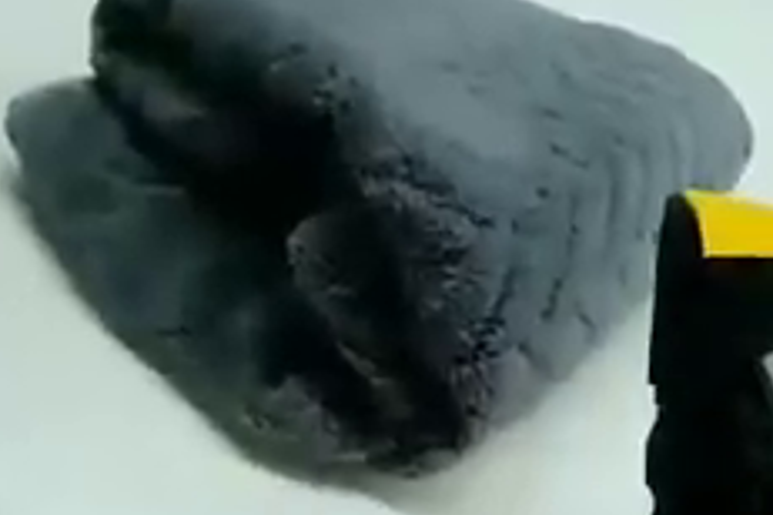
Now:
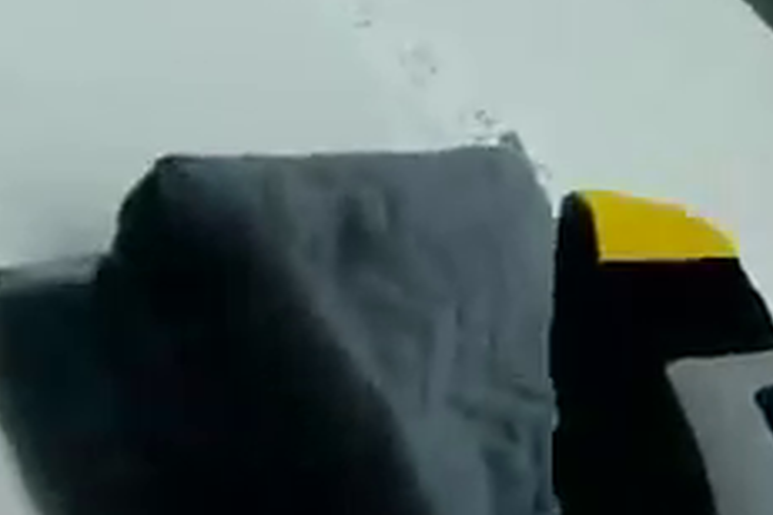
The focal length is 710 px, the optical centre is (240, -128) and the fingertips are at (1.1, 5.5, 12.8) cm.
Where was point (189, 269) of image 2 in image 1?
[170, 31]
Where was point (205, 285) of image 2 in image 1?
[193, 42]
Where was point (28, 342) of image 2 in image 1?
[43, 142]
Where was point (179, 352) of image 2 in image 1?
[187, 103]
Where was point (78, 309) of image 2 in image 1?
[85, 101]
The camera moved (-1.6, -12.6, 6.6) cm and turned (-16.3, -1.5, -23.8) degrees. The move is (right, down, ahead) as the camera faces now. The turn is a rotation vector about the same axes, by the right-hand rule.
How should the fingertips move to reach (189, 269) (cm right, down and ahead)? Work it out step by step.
Match in image 1: (170, 31)
Lens distortion: too large to triangulate
Estimated depth ≈ 15.1 cm
Right of the camera ≈ -1.2 cm
Down from the camera ≈ 9.5 cm
From the fingertips = (right, down, depth) − fingertips = (-1.2, 9.5, 15.1) − (1.1, 5.5, 12.8) = (-2.3, 4.0, 2.3) cm
If I closed now, would that point be between the fingertips? no
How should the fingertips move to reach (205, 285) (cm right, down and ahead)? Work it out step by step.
Match in image 1: (193, 42)
Lens distortion: too large to triangulate
Estimated depth ≈ 14.6 cm
Right of the camera ≈ -0.8 cm
Down from the camera ≈ 9.7 cm
From the fingertips = (right, down, depth) − fingertips = (-0.8, 9.7, 14.6) − (1.1, 5.5, 12.8) = (-1.9, 4.2, 1.8) cm
If I closed now, would that point be between the fingertips? no
